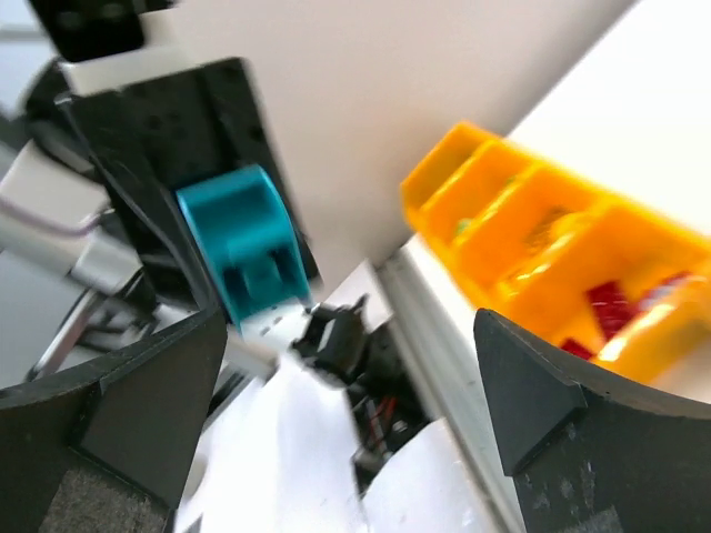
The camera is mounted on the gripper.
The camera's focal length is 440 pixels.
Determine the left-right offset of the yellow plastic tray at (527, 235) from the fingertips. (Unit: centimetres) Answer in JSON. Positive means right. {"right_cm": 19.8}
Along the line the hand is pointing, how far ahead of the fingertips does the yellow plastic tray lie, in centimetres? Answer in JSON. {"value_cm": 28.2}
